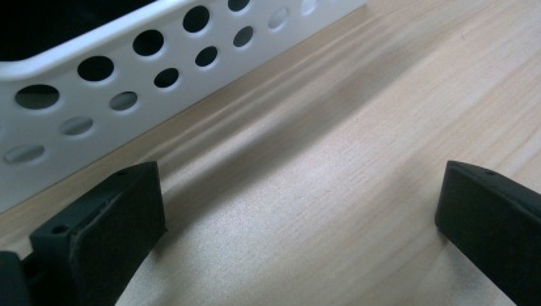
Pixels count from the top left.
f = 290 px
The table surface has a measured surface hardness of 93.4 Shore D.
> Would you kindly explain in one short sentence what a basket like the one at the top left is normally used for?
It is normally used for storing or carrying things.
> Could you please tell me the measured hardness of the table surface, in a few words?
93.4 Shore D
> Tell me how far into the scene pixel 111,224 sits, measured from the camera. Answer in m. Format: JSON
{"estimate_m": 0.063}
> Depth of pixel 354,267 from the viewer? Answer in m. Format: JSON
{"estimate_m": 0.091}
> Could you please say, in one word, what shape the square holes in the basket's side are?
Round
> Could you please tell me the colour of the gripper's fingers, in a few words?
They are black.
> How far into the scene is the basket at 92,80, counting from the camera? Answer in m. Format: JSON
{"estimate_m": 0.075}
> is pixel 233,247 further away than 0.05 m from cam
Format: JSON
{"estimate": true}
